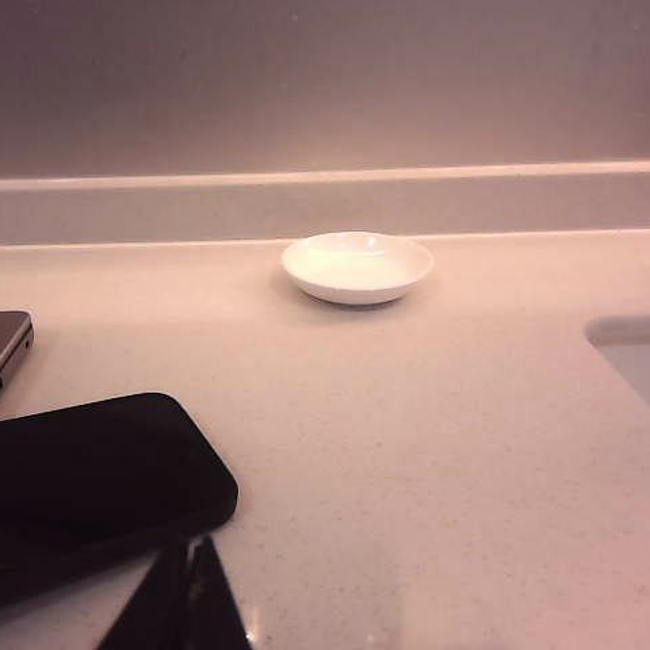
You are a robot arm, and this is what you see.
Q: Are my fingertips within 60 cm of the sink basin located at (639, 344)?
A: Yes.
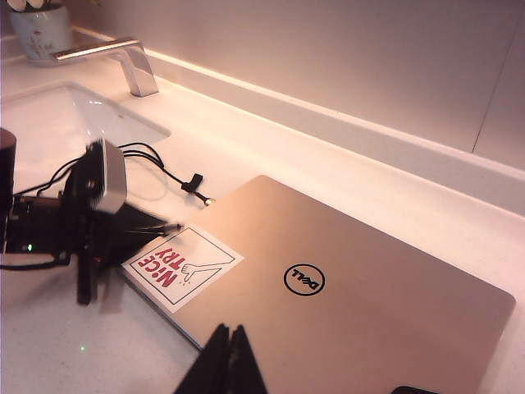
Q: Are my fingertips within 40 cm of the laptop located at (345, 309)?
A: Yes.
